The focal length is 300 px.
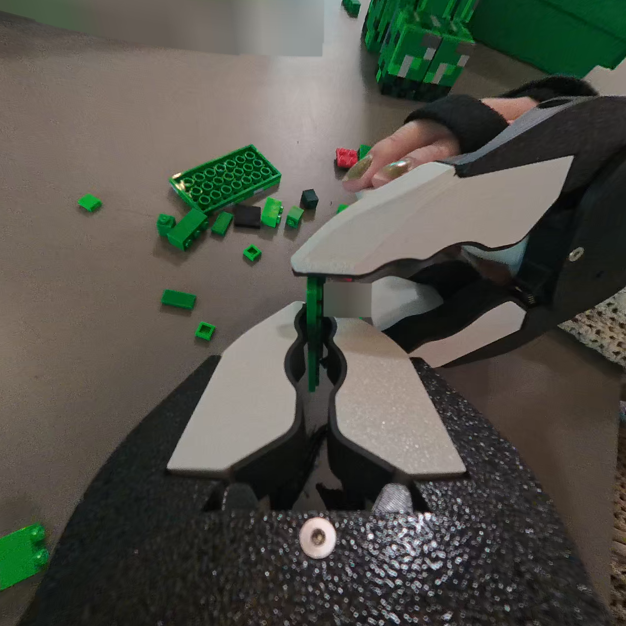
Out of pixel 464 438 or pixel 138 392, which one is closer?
pixel 464 438

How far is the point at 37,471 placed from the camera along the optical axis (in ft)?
0.397

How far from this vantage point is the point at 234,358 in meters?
0.093

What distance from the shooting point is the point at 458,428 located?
0.071m

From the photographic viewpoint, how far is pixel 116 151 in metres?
0.196

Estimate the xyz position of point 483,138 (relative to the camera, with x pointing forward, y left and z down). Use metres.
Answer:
(0.108, -0.059, -0.060)

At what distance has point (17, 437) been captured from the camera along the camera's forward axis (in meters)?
0.124

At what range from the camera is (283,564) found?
0.146 ft

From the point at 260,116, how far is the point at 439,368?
0.744ft

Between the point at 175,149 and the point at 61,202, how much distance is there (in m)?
0.077

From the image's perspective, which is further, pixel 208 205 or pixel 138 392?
pixel 208 205

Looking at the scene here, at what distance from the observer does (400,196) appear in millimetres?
92

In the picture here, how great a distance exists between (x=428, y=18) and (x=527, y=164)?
0.267 metres

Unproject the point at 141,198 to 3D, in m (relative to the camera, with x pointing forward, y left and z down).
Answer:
(0.187, 0.103, -0.068)

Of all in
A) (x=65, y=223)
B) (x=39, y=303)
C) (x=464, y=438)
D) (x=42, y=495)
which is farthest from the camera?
(x=65, y=223)

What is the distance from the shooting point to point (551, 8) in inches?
13.42

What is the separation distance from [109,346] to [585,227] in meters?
0.206
